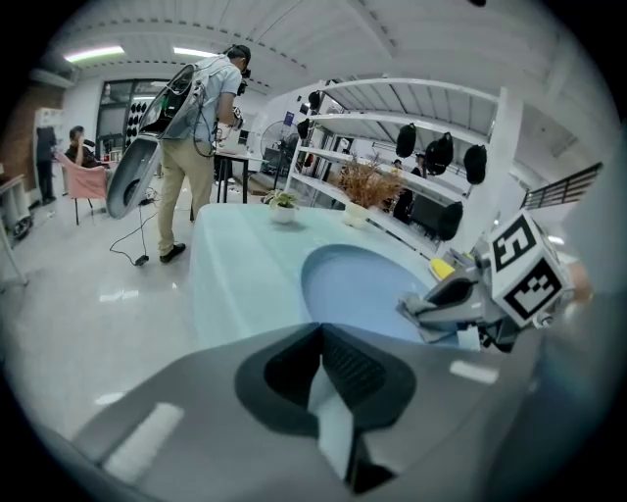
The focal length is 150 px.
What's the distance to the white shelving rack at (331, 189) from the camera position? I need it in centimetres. That's 163.8 cm.
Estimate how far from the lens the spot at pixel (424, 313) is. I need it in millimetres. 176 mm or so.
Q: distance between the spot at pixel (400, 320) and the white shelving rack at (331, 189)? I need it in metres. About 1.650 m.
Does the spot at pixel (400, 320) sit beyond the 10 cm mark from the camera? yep
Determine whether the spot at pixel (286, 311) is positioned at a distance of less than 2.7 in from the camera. nope
